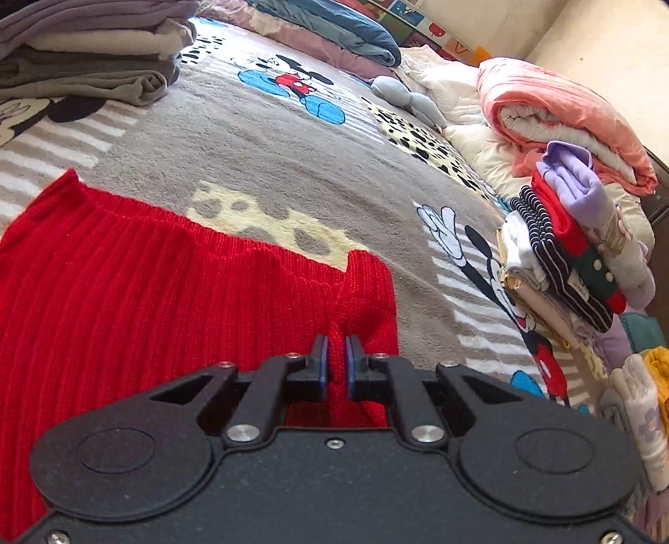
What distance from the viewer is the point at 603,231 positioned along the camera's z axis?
253 millimetres

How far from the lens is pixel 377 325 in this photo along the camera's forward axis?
0.557 feet

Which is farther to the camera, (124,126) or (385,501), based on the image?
(124,126)

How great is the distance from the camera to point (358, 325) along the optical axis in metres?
0.17

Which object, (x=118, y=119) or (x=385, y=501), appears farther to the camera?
(x=118, y=119)

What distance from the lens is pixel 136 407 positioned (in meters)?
0.06

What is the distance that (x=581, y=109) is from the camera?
0.53 meters

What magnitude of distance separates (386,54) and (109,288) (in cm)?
108.1

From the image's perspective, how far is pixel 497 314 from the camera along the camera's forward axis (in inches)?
11.63

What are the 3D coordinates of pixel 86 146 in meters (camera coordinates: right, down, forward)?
(-0.181, -0.089, 0.158)

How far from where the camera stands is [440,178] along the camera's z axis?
0.49 metres

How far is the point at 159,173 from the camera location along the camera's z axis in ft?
0.60

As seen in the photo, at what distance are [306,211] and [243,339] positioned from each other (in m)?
0.13

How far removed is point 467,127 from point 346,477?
974 millimetres

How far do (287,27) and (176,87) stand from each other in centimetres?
73.3

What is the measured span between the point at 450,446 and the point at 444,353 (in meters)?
0.17

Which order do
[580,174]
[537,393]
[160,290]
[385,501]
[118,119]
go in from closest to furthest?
[385,501] < [160,290] < [118,119] < [537,393] < [580,174]

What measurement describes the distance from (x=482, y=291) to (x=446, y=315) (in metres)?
0.10

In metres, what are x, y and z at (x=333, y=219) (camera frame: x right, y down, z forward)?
(-0.003, -0.041, 0.253)

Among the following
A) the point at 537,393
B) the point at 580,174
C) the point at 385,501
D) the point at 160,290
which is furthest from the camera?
the point at 580,174

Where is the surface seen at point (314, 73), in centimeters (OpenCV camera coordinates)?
(-5.1, -44.9, 61.1)

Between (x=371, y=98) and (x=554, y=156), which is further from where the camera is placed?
(x=371, y=98)

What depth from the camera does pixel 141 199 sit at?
163mm
